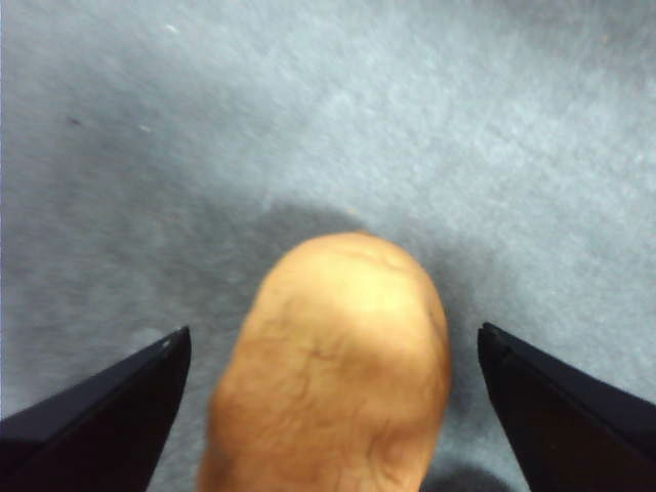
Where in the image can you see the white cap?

I can't answer that: there isn't a white cap in the photo.

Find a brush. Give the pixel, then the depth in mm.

I can't tell, because I don't see any brush.

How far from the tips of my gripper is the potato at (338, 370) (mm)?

21 mm.

